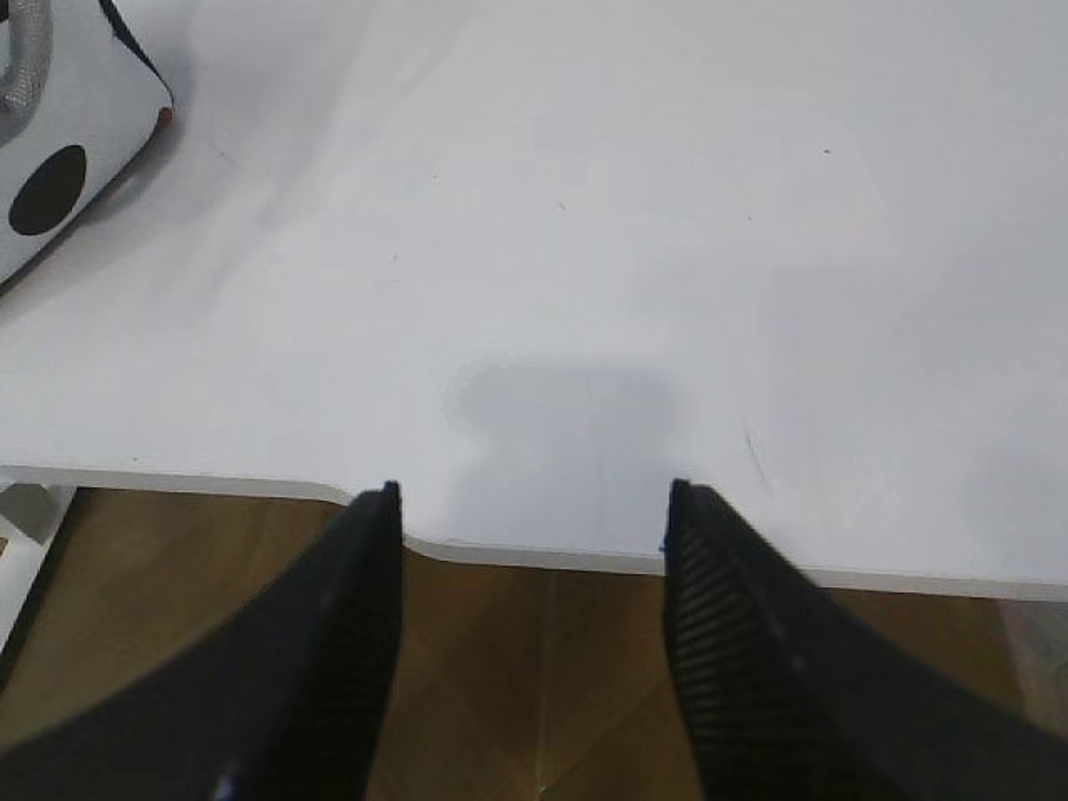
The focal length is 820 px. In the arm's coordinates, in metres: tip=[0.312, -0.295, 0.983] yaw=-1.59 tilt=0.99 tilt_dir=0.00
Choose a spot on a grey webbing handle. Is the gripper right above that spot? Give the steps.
Grey webbing handle: at (24, 79)
Going straight down, the gripper lands at: (538, 748)
Offset right in the picture ≈ -0.206 m
Offset up in the picture ≈ 0.241 m
Picture right, in the arm's axes = (cos(yaw), sin(yaw)) = (cos(-1.59), sin(-1.59)) = (-0.019, -1.000)
Picture up, in the arm's axes = (-sin(yaw), cos(yaw)) = (1.000, -0.019)
Move = offset right × picture right + offset up × picture up = -0.206 × (-0.019, -1.000) + 0.241 × (1.000, -0.019) = (0.245, 0.201) m
Target = tip + move = (0.312, -0.295) + (0.245, 0.201) = (0.557, -0.094) m
Length of the move = √(0.245² + 0.201²) = 0.317 m
Lined up (within 0.02 m)? 0.317 ≥ 0.02, so no
